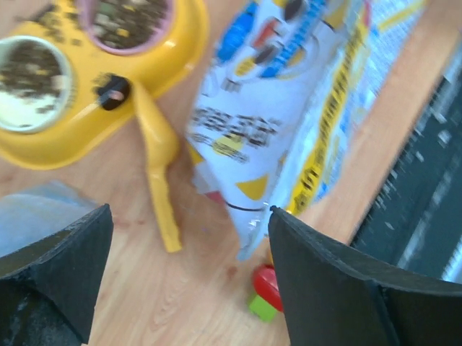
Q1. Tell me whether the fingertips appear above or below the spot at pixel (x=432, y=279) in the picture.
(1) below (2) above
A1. (2) above

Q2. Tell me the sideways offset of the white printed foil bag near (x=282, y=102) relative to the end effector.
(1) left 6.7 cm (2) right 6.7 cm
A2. (2) right 6.7 cm

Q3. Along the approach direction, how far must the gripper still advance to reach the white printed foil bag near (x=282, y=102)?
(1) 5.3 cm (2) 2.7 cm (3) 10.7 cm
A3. (3) 10.7 cm

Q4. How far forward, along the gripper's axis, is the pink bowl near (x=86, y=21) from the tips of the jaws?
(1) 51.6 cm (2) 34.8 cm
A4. (2) 34.8 cm

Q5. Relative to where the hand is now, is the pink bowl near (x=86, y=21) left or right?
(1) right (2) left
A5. (2) left

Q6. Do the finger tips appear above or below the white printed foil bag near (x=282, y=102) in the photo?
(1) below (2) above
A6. (1) below

